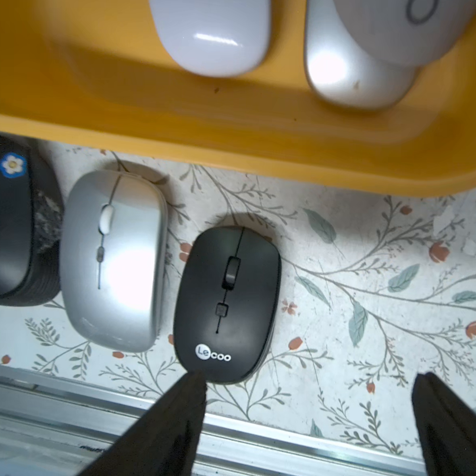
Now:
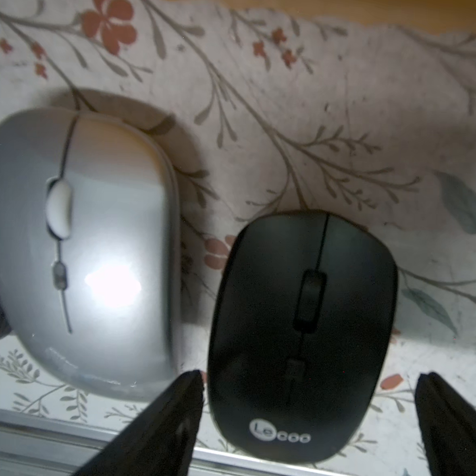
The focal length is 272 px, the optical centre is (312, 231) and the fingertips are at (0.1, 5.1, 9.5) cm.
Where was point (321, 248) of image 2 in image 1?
[238, 245]
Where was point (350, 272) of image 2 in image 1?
[254, 258]
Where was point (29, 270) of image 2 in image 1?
[82, 253]
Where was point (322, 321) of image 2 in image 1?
[237, 284]
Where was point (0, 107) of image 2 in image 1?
[78, 169]
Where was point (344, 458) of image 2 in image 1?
[268, 409]
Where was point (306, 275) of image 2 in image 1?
[229, 259]
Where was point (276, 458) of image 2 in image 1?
[209, 370]
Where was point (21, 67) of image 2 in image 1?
[92, 149]
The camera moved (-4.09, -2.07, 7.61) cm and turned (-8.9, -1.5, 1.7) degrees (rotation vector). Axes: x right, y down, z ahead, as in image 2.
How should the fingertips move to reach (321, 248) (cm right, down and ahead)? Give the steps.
Match in image 1: (238, 245)
Lens distortion: small
Corrected for the turn = (238, 245) rotated by (8.9, 1.5, -1.7) degrees = (245, 205)
Disparity in x = 245 − 321 = -76 px
Pixels from centre = 245 − 312 = -67 px
Depth = (focal length × move right − pixels from centre × move ahead) / disparity = (272 × (-4.09) − (-67) × 7.61) / (-76) = (-1112.48 − (-509.87)) / (-76) = -602.61 / (-76) = 7.9 cm
Right of the camera = (x − centre x) × depth / focal length = (321 − 312) × 7.9 / 272 = 0.3 cm
Down from the camera = (y − centre y) × depth / focal length = (248 − 231) × 7.9 / 272 = 0.5 cm
From the fingertips = (right, down, depth) − fingertips = (0.3, 0.5, 7.9) − (0.1, 5.1, 9.5) = (0.2, -4.6, -1.6) cm
Between the fingers? no
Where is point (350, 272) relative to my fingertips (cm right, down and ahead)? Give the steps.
Match in image 1: (254, 258)
Lens distortion: small
Corrected for the turn = (254, 258) rotated by (8.9, 1.5, -1.7) degrees = (262, 217)
Disparity in x = 262 − 350 = -88 px
Pixels from centre = 262 − 312 = -50 px
Depth = (focal length × move right − pixels from centre × move ahead) / disparity = (272 × (-4.09) − (-50) × 7.61) / (-88) = (-1112.48 − (-380.5)) / (-88) = -731.98 / (-88) = 8.3 cm
Right of the camera = (x − centre x) × depth / focal length = (350 − 312) × 8.3 / 272 = 1.2 cm
Down from the camera = (y − centre y) × depth / focal length = (272 − 231) × 8.3 / 272 = 1.3 cm
From the fingertips = (right, down, depth) − fingertips = (1.2, 1.3, 8.3) − (0.1, 5.1, 9.5) = (1.1, -3.8, -1.2) cm
Between the fingers? no
